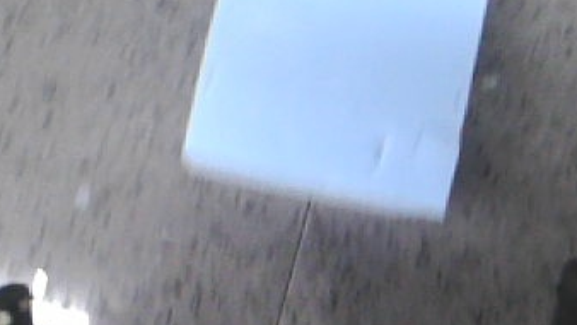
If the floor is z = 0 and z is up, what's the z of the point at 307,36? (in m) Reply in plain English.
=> It's 0.059 m up.
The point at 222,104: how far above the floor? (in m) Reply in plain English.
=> It's 0.059 m up.
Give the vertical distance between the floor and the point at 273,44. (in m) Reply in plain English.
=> It's 0.059 m up.
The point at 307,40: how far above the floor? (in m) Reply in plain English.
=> Its height is 0.059 m.
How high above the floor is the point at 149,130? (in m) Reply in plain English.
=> It's 0.000 m up.
